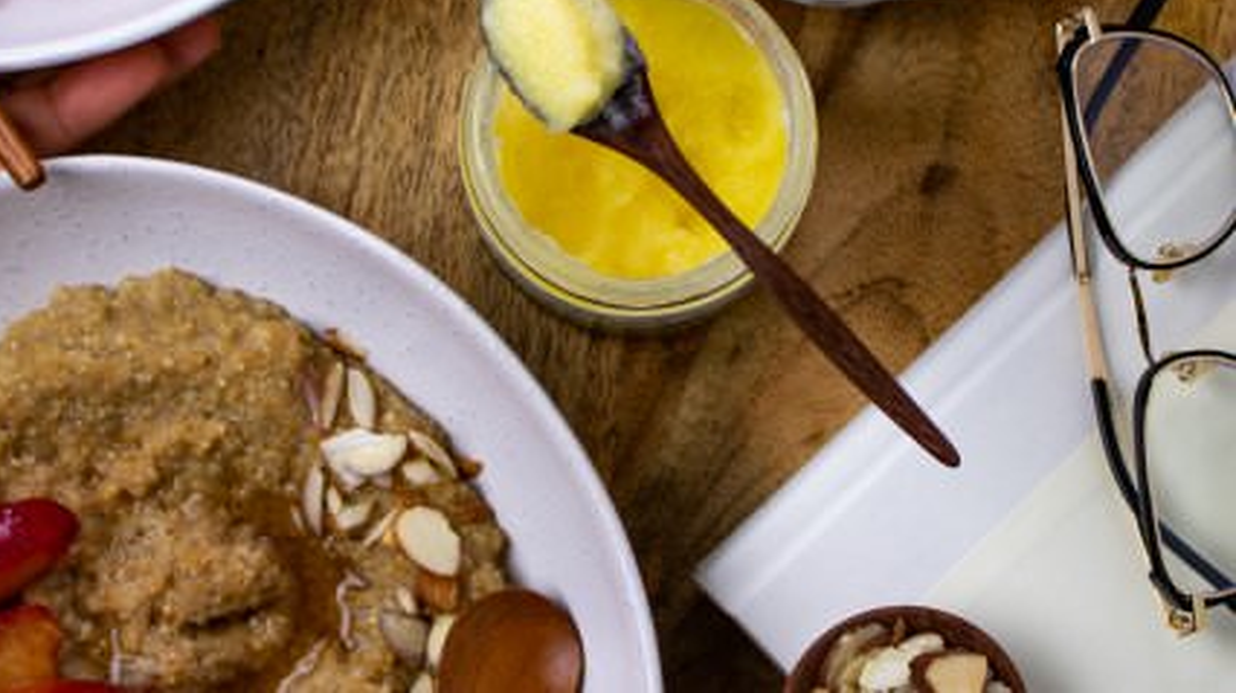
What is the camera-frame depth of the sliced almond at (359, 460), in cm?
77.2
